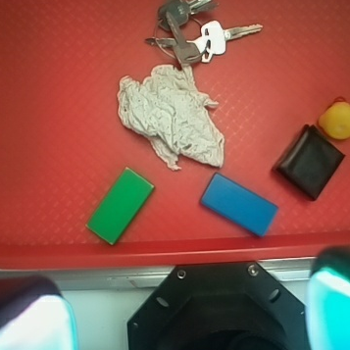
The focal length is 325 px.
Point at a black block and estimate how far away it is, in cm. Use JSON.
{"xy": [309, 161], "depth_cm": 27.1}
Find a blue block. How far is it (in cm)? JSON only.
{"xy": [237, 203], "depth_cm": 27.3}
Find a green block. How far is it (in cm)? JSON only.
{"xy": [120, 206], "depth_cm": 27.1}
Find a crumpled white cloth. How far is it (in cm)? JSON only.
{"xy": [171, 121], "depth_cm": 27.3}
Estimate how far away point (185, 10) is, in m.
0.29
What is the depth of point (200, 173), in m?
0.29
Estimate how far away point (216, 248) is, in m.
0.27
